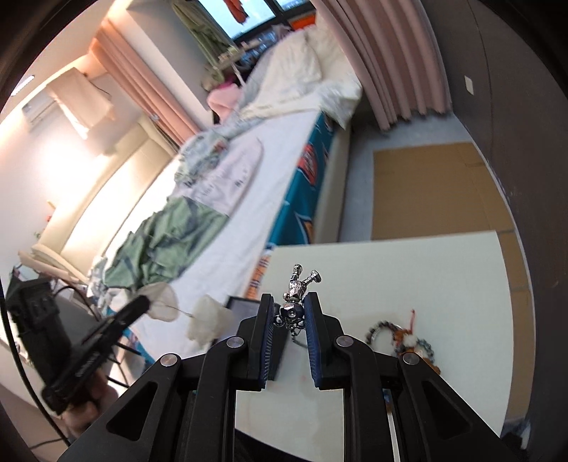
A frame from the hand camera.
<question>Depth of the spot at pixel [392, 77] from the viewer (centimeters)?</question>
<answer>About 96.4 centimeters.</answer>
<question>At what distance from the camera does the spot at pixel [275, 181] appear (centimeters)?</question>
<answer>About 63.3 centimeters.</answer>
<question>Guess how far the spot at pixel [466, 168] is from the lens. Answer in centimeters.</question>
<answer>About 79.6 centimeters.</answer>
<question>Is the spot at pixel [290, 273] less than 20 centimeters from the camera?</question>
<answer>No.</answer>
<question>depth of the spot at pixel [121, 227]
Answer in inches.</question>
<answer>About 65.2 inches.</answer>
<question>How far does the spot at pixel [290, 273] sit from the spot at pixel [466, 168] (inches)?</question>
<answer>About 43.2 inches.</answer>
